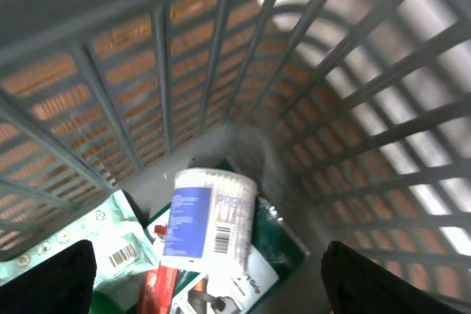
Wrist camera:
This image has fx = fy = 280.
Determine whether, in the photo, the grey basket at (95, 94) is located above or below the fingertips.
above
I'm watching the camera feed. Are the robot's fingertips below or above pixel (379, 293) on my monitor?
above
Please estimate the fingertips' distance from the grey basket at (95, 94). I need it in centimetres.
approx. 9 centimetres
